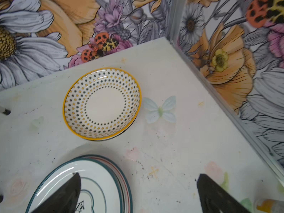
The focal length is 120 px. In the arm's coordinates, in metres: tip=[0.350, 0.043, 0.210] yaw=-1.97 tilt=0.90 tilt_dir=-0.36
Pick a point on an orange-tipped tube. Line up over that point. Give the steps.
Orange-tipped tube: at (274, 205)
Where the gripper would land: (143, 175)
Offset right in the image ≈ 0.243 m
Offset up in the image ≈ -0.048 m
Image right, in the arm's axes = (cos(yaw), sin(yaw)) = (cos(-1.97), sin(-1.97)) = (-0.389, -0.921)
Image up, in the arm's axes = (-sin(yaw), cos(yaw)) = (0.921, -0.389)
Move = offset right × image right + offset up × image up = 0.243 × (-0.389, -0.921) + (-0.048) × (0.921, -0.389) = (-0.139, -0.205) m
Goal = tip + move = (0.350, 0.043) + (-0.139, -0.205) = (0.211, -0.162) m
Distance to move = √((-0.139)² + (-0.205)²) = 0.248 m
Lined up to begin with (within 0.02 m)? 0.248 ≥ 0.02, so no
